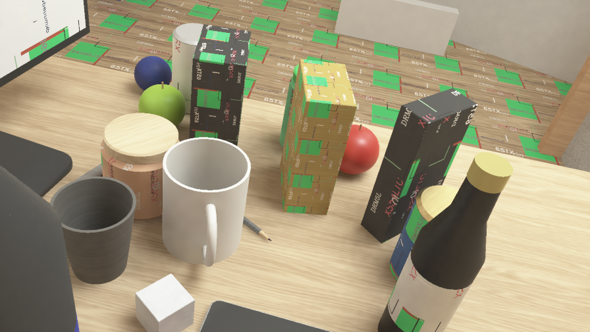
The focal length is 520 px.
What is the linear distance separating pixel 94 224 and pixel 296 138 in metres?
0.24

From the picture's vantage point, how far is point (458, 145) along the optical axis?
611 millimetres

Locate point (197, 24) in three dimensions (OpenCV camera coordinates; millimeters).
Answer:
(-142, -205, 754)

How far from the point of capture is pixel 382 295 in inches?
22.75

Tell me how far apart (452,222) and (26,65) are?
528 millimetres

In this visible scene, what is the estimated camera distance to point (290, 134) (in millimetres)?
648

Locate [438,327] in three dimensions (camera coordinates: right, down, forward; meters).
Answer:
(0.134, 0.150, 0.484)

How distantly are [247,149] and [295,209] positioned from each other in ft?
0.46

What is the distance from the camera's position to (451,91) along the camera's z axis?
59.0cm

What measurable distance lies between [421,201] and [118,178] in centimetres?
32.6

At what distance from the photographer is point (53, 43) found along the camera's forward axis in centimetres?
66.8

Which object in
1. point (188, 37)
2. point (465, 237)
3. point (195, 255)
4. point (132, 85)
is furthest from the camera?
point (132, 85)

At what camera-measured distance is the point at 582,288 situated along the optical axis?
0.64 metres

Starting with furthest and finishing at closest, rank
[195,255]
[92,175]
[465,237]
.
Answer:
[92,175] → [195,255] → [465,237]

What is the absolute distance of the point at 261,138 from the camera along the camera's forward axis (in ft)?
2.53

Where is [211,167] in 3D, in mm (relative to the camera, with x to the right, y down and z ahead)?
(-96, 2, 595)

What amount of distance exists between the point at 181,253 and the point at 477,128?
7.381ft

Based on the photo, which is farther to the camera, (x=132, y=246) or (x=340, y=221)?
(x=340, y=221)

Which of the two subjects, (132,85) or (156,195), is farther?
(132,85)

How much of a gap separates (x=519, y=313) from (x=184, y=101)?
509 millimetres

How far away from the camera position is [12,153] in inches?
25.36

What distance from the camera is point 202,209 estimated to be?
517mm

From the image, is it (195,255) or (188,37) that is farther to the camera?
(188,37)
